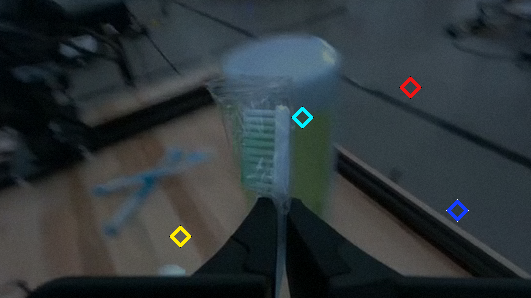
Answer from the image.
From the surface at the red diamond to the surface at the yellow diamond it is 2.4 metres.
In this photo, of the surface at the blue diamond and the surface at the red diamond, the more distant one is the surface at the red diamond.
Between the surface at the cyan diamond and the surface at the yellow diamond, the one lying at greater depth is the surface at the yellow diamond.
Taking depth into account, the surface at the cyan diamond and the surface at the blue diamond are 1.5 metres apart.
